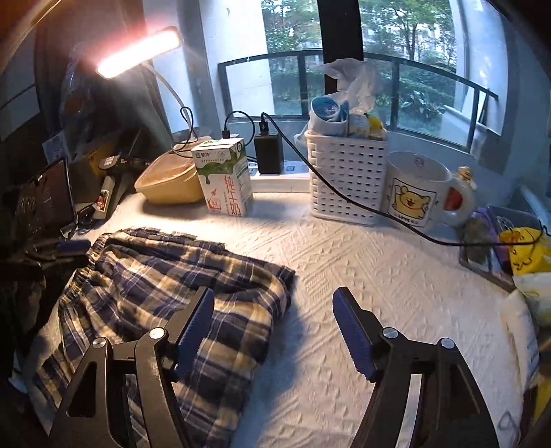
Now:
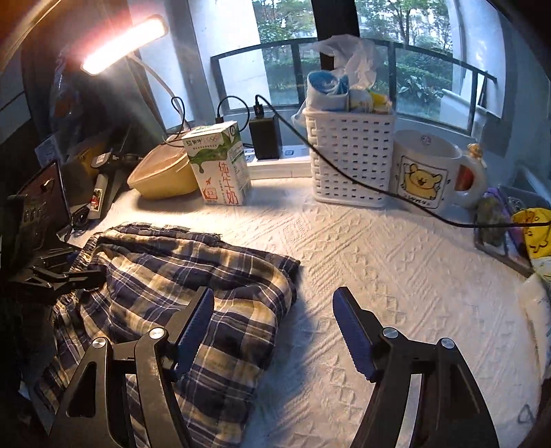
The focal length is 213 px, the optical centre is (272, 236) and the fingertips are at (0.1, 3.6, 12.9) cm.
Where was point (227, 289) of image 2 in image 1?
[229, 292]
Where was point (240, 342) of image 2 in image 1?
[240, 339]
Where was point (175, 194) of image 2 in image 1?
[180, 201]
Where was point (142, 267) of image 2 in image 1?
[151, 269]
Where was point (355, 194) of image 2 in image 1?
[348, 212]
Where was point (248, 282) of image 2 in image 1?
[248, 287]
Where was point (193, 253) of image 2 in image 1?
[199, 259]
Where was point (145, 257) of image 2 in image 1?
[154, 260]
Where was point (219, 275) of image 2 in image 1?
[223, 280]
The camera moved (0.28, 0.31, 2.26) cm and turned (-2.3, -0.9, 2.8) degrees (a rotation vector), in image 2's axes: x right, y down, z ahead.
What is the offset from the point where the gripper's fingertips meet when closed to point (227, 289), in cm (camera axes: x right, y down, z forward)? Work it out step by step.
In image 1: (229, 292)
Lens distortion: small
With the camera's turn undone = (229, 292) rotated by (2.3, 0.9, -2.8) degrees = (235, 285)
Parallax in x = 235 - 227 = 8 px, too small to triangulate
Depth ≈ 15.7 cm
Right of the camera ≈ -3.5 cm
Down from the camera ≈ 4.0 cm
From the fingertips = (right, down, depth) - fingertips = (-3.5, 4.0, 15.7) - (0.1, 3.6, 12.9) = (-3.6, 0.4, 2.8) cm
Between the fingers? no
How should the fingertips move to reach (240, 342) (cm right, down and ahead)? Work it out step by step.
In image 1: (240, 339)
Lens distortion: noticeable, but triangulation still works here
With the camera's turn undone = (240, 339) rotated by (2.3, 0.9, -2.8) degrees = (249, 330)
Parallax in y = 330 - 342 = -12 px
Pixels from centre = 330 - 236 = 94 px
Depth = (focal length * move down - pixels from centre * move ahead) / parallax = (213 * 0.31 - 94 * 2.26) / (-12) = (66.03 - 212.44) / (-12) = -146.41 / (-12) = 12.2 cm
Right of the camera ≈ -2.0 cm
Down from the camera ≈ 6.7 cm
From the fingertips = (right, down, depth) - fingertips = (-2.0, 6.7, 12.2) - (0.1, 3.6, 12.9) = (-2.1, 3.1, -0.7) cm
Between the fingers? no
